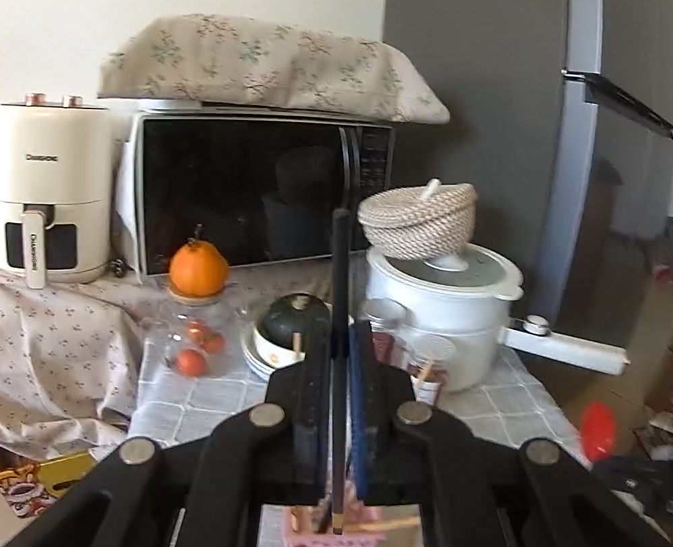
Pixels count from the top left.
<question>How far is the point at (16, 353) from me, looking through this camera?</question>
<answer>about 50.4 centimeters</answer>
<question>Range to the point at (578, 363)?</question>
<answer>about 53.6 centimeters</answer>
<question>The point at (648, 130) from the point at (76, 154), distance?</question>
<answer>about 117.6 centimeters</answer>
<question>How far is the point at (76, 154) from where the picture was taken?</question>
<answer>about 52.5 centimeters</answer>
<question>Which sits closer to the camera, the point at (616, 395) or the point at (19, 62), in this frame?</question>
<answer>the point at (19, 62)</answer>
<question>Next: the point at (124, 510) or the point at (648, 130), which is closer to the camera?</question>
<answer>the point at (124, 510)</answer>
